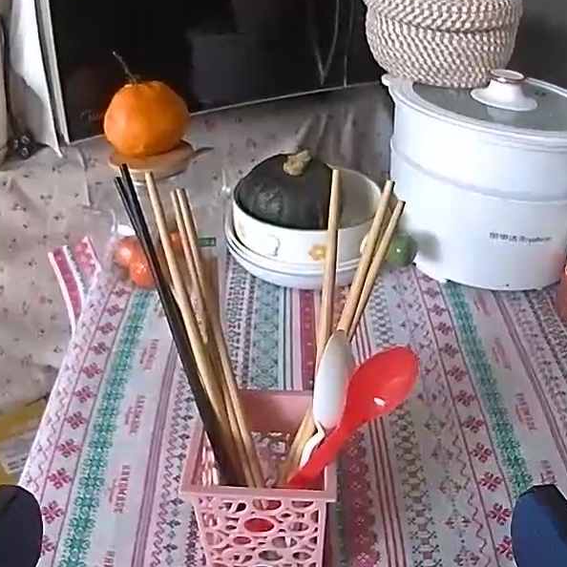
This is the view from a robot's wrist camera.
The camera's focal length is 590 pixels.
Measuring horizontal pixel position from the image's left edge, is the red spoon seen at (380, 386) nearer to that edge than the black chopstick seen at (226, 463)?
no
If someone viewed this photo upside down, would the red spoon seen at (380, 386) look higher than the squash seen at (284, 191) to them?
yes
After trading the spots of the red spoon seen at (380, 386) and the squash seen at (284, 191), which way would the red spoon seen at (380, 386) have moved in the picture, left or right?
left
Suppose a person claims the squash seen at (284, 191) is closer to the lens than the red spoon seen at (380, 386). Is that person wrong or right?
wrong
